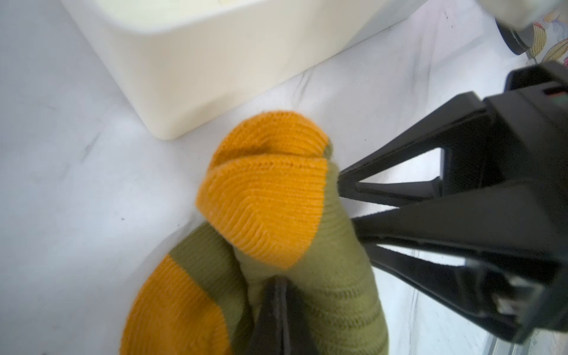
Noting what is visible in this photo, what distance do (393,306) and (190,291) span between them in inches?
5.62

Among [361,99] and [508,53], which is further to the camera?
[508,53]

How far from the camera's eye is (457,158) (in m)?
0.10

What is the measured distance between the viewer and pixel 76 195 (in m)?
0.08

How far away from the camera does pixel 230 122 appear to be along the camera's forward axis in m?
0.12

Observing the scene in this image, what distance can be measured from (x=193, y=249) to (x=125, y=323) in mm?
38

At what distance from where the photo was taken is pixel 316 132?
0.07 m

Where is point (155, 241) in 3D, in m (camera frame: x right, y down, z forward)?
(-0.058, 0.030, 0.091)

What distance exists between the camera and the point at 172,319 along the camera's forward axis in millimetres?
81

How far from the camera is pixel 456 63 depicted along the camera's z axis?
0.25 metres

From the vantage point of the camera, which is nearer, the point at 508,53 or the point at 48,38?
the point at 48,38

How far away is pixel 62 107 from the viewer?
0.277 ft

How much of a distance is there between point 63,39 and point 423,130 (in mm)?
171

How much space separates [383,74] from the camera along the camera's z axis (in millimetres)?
185

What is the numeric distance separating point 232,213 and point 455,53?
34.3cm

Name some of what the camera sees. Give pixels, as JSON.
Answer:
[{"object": "socks", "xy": [325, 292]}]

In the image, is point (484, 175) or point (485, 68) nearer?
point (484, 175)

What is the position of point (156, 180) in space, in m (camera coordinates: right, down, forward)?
(-0.060, 0.004, 0.095)
